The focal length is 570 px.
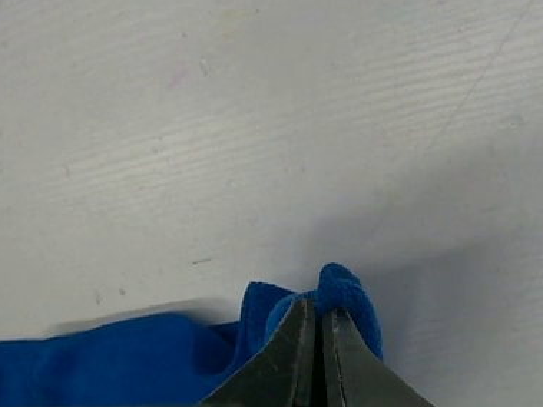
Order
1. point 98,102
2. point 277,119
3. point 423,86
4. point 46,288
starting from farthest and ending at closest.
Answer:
point 46,288, point 98,102, point 277,119, point 423,86

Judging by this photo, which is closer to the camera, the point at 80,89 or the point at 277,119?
the point at 277,119

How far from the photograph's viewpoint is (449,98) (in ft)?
0.733

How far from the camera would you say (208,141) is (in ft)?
0.853

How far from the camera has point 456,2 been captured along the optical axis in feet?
0.717

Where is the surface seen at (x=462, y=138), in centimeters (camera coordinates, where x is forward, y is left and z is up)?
(22.3, -7.7, 2.6)

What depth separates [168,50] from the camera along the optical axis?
0.261 metres

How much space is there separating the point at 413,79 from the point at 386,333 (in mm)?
109

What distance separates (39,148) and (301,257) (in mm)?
142

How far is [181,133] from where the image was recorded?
0.866 ft

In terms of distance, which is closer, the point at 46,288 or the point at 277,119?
the point at 277,119

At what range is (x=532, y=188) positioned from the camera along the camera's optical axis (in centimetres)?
21.6

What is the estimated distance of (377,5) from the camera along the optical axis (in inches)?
8.99

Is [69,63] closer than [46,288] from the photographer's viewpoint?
Yes

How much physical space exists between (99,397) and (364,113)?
198mm

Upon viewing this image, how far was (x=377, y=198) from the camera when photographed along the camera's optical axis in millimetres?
238

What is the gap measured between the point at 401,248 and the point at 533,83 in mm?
84

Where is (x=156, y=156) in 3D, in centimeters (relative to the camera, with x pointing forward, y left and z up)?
(27.0, 5.2, 2.1)

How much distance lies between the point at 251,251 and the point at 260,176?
0.113 ft

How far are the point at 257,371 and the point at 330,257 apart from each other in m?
0.157

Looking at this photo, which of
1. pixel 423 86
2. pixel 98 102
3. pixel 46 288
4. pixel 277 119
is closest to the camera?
pixel 423 86

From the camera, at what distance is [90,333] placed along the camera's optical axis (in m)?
0.290

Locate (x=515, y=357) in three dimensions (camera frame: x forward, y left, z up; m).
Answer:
(0.226, -0.103, -0.065)
